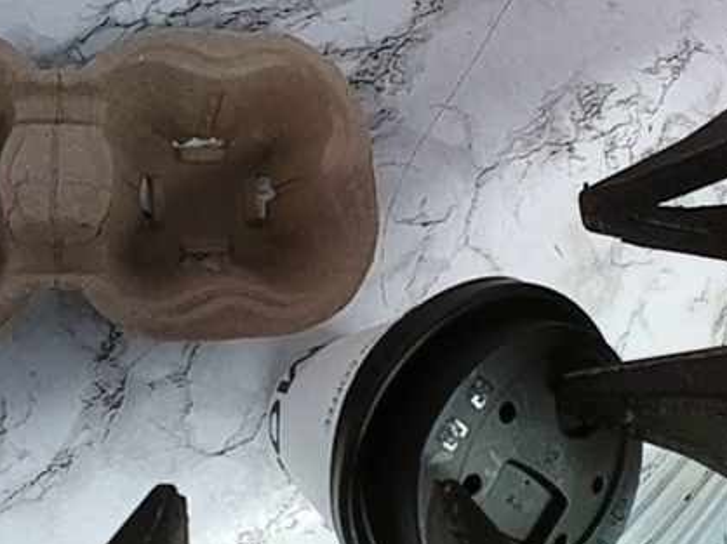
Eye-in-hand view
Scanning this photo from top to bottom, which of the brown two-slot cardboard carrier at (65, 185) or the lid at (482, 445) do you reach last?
the lid
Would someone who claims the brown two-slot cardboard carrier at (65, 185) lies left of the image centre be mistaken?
no
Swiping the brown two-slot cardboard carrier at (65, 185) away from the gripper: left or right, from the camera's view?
left
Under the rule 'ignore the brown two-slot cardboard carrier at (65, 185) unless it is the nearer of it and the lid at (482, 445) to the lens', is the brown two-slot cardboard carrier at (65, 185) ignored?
yes
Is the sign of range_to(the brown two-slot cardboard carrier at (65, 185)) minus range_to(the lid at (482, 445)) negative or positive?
positive
